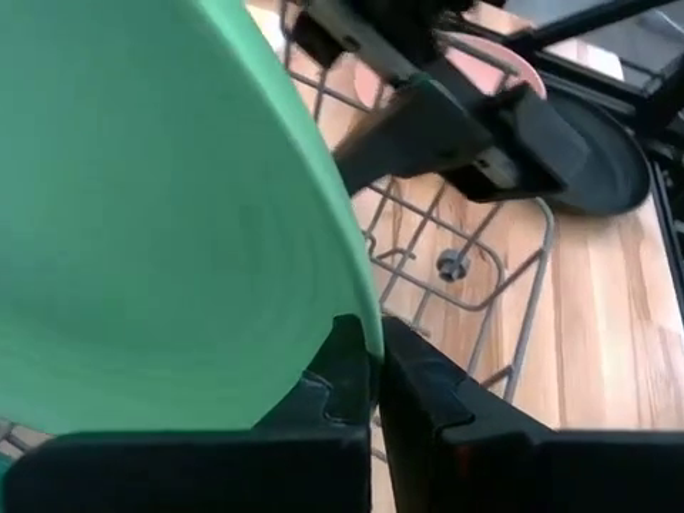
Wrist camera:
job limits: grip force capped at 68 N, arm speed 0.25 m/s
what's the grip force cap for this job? 68 N
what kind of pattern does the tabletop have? It has a light wood grain with visible plank-like strips.
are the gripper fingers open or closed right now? They're closed on the rim of the green plate.
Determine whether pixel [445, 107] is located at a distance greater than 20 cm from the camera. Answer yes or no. No.
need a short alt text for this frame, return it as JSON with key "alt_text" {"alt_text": "Wrist camera view of a gripper holding a green plate above a wire rack on a wooden table"}
